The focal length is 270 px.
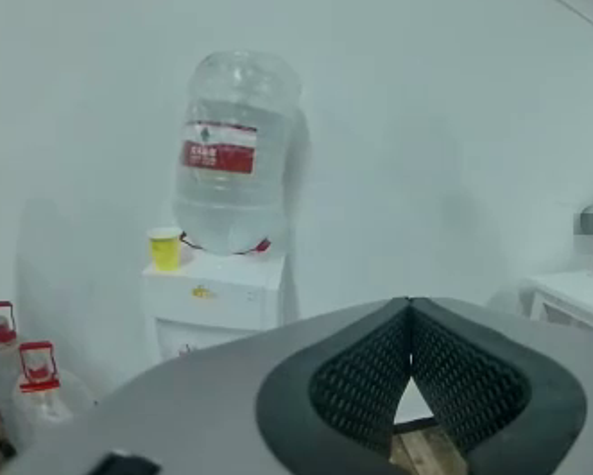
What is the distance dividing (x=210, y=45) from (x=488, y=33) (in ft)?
3.38

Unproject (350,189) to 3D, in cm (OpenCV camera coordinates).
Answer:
(16.2, -14.9, 83.3)

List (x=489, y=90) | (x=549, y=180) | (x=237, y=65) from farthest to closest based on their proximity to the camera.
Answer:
1. (x=549, y=180)
2. (x=489, y=90)
3. (x=237, y=65)

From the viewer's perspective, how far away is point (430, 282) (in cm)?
89.6

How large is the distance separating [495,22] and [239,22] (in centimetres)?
98.9

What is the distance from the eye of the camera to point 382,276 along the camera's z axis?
89.6cm

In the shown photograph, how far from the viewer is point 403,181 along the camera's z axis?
2.682ft

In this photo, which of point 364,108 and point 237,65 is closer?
point 237,65

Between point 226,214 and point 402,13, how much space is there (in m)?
0.86

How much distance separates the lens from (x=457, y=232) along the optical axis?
84.9 cm

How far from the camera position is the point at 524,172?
30.71 inches

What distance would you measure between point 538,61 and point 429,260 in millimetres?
1000

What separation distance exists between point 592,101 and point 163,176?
74.01 inches

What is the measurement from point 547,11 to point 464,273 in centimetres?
131.7

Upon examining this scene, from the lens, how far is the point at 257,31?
0.73 m

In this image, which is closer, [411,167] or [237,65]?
[237,65]

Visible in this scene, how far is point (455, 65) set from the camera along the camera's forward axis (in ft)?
2.31

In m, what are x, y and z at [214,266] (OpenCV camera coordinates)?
(-0.183, 0.065, 0.647)

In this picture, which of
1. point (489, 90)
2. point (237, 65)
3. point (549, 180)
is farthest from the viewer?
point (549, 180)

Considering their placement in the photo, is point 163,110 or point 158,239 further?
point 163,110

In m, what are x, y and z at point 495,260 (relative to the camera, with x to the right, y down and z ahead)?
(0.745, 0.131, 0.871)

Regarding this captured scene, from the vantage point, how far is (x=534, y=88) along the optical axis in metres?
0.69

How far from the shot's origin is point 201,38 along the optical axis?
75.2 cm
